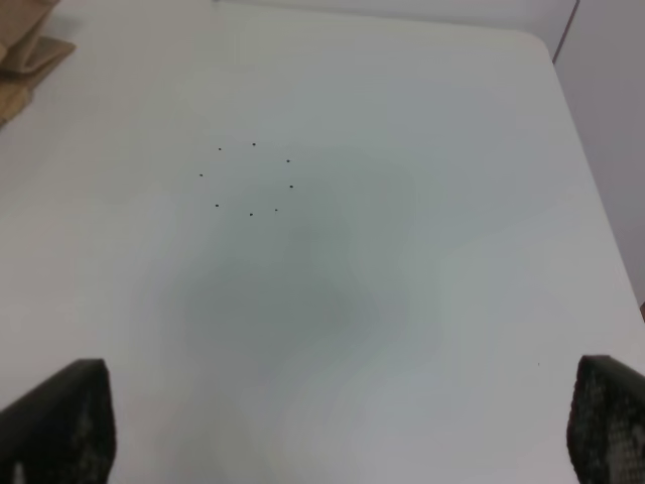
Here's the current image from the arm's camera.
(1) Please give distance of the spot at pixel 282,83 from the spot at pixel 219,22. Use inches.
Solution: 4.9 in
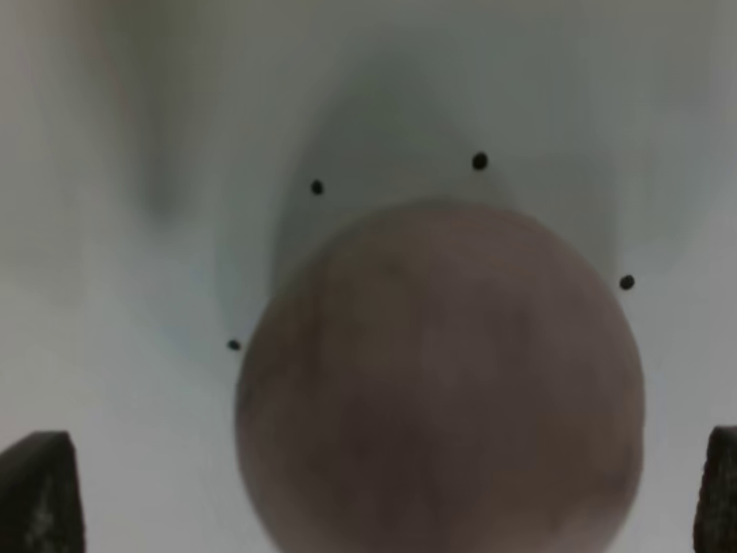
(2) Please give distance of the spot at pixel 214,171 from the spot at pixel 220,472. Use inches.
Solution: 2.3 in
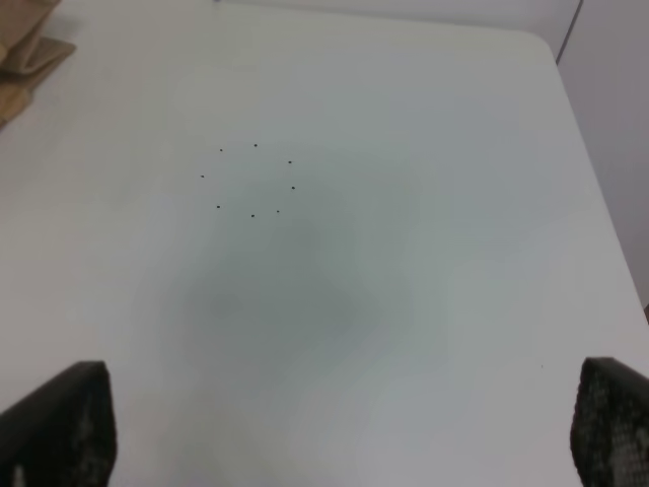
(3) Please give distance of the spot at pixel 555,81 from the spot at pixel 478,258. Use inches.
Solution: 10.8 in
